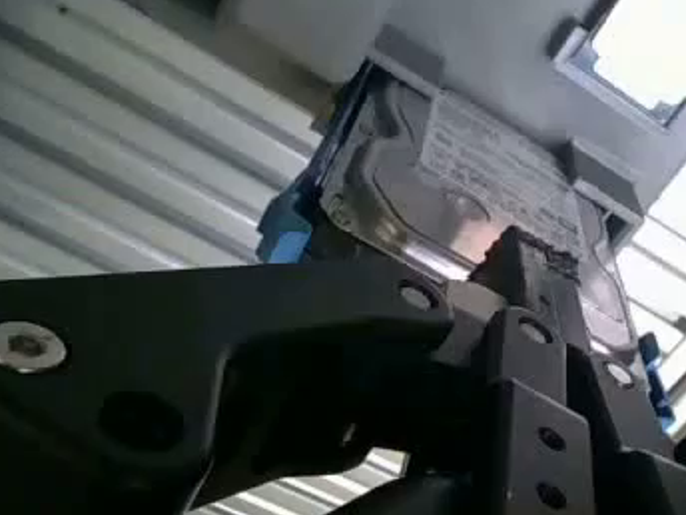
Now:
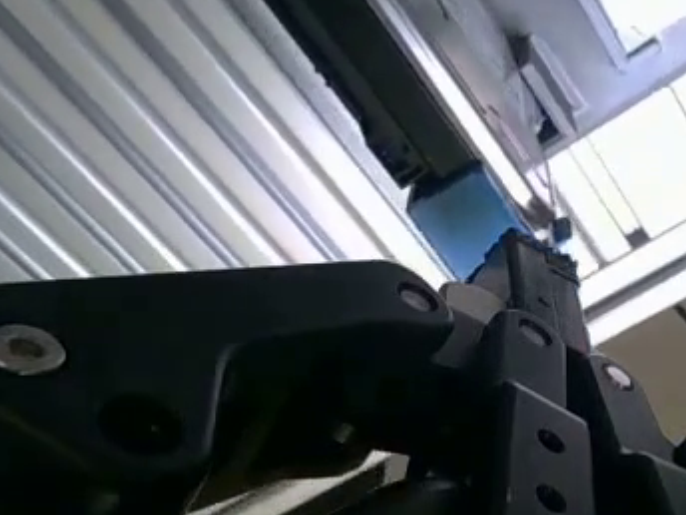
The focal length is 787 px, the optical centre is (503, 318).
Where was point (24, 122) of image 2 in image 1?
hidden
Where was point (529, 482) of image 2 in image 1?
on the gripper
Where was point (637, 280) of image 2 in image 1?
out of view
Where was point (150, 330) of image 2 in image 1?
on the gripper
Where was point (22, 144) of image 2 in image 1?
hidden
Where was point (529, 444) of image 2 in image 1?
on the gripper
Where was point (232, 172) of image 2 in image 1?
hidden
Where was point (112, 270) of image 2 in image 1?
hidden
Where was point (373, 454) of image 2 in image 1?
on the gripper
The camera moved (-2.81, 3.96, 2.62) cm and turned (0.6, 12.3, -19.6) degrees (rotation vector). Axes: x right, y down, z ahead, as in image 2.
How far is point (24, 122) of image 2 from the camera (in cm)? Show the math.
Match in image 1: hidden, so can't triangulate
Estimated depth: about 32.4 cm
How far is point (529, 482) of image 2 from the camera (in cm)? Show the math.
Match in image 1: it moves with the camera, so can't triangulate
Estimated depth: about 8.1 cm
